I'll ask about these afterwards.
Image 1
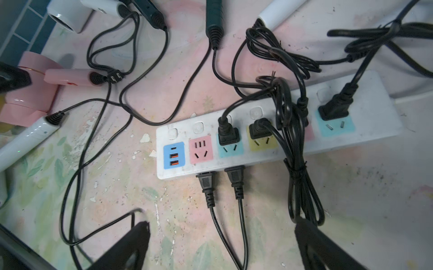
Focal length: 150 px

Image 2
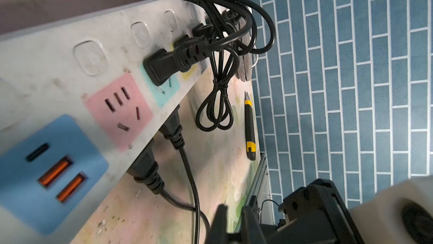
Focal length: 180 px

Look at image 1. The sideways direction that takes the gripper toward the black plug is right.
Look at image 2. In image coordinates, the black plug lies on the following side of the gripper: left.
